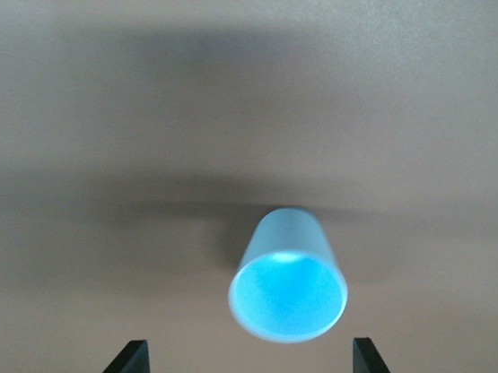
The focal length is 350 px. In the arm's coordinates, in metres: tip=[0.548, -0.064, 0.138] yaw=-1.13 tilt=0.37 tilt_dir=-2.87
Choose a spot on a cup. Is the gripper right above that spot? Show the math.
Cup: pixel (290, 282)
Going straight down, the gripper lands at: (266, 243)
Error right in the image ≈ 0.017 m
Error up in the image ≈ -0.058 m
Image right, in the arm's axes = (cos(yaw), sin(yaw)) = (cos(-1.13), sin(-1.13)) = (0.427, -0.904)
Image up, in the arm's axes = (-sin(yaw), cos(yaw)) = (0.904, 0.427)
Move = error right * image right + error up * image up = 0.017 * (0.427, -0.904) + (-0.058) * (0.904, 0.427) = (-0.045, -0.040) m
Goal = tip + move = (0.548, -0.064) + (-0.045, -0.040) = (0.503, -0.104) m
Length of the move = sqrt((-0.045)^2 + (-0.040)^2) = 0.060 m
Lined up (within 0.02 m)? 0.060 >= 0.02, so no
